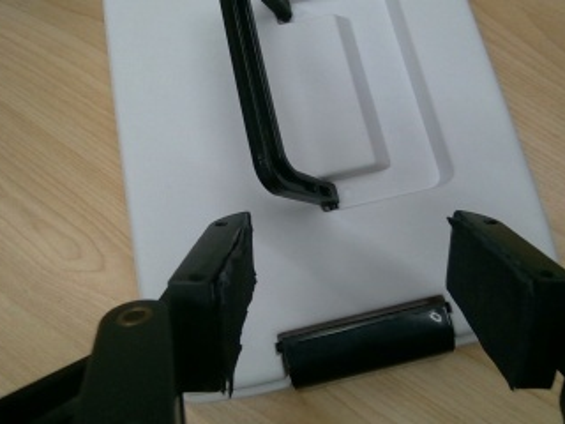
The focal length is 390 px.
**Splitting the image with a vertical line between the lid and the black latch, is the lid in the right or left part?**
Left.

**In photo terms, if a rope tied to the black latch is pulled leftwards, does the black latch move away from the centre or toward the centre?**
Toward the centre.

